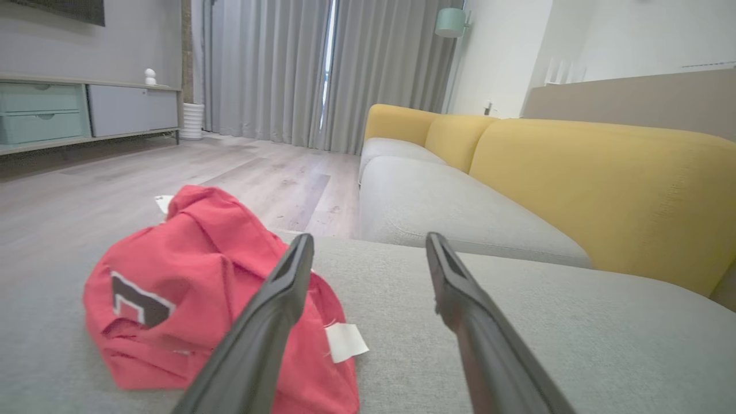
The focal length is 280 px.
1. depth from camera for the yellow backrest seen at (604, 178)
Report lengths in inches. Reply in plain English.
From where the picture was taken, the yellow backrest seen at (604, 178) is about 29.9 inches away.
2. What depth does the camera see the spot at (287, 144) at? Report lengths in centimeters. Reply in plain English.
Looking through the camera, the spot at (287, 144) is about 350.6 centimeters away.
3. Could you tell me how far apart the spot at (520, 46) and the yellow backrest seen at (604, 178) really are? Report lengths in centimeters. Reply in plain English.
The distance from the spot at (520, 46) to the yellow backrest seen at (604, 178) is 157.4 centimeters.
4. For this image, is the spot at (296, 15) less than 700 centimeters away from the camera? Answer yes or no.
yes
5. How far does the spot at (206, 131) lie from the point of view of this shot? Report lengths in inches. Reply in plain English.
The range from the camera to the spot at (206, 131) is 137.8 inches.
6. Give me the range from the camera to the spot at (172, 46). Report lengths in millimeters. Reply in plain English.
Relative to the camera, the spot at (172, 46) sits at a depth of 2709 millimeters.
